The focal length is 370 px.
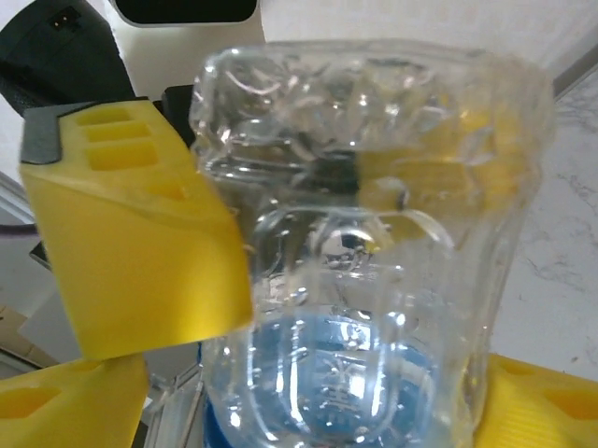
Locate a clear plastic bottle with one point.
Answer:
[374, 281]

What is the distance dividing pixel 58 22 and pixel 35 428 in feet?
0.556

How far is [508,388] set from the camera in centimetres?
7.1

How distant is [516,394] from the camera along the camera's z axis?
0.069 metres

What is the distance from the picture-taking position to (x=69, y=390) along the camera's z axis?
68mm

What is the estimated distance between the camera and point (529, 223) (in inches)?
19.80

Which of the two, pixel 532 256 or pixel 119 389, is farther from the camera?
pixel 532 256

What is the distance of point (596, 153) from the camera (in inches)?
19.59

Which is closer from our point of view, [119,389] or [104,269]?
[104,269]

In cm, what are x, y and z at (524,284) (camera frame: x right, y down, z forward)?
(27.9, 7.1, 45.1)

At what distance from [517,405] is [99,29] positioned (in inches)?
8.26

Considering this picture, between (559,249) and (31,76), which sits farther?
(559,249)

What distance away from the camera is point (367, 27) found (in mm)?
592

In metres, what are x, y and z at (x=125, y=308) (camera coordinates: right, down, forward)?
(-0.025, 0.012, 0.053)

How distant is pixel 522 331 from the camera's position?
417 mm

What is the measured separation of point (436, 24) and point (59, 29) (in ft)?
2.005

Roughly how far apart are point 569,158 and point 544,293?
0.741ft

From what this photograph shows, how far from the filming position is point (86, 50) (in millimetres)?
163
